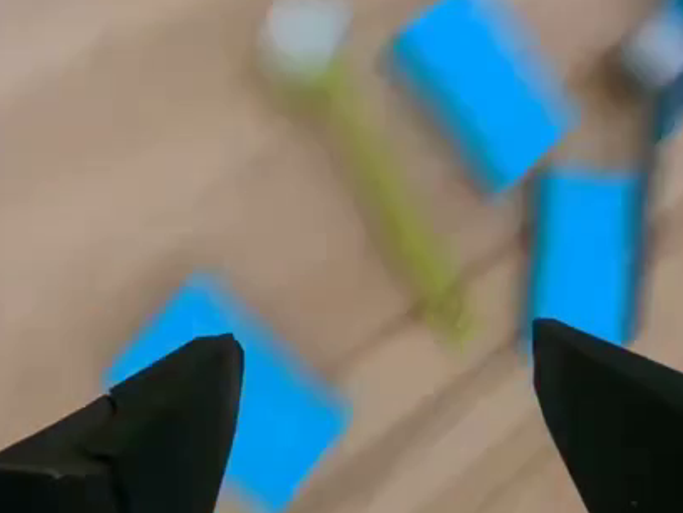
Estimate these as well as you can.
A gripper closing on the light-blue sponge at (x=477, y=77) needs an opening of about 4.1 inches.
